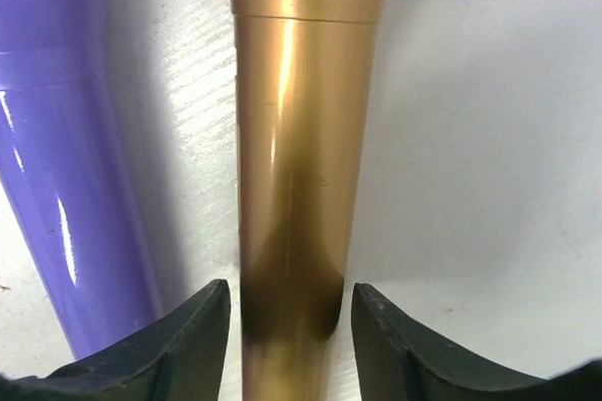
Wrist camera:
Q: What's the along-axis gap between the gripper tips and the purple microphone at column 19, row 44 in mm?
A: around 18 millimetres
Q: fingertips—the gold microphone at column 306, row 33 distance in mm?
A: around 82 millimetres
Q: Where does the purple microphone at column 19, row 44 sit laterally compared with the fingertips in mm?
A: left 62 millimetres
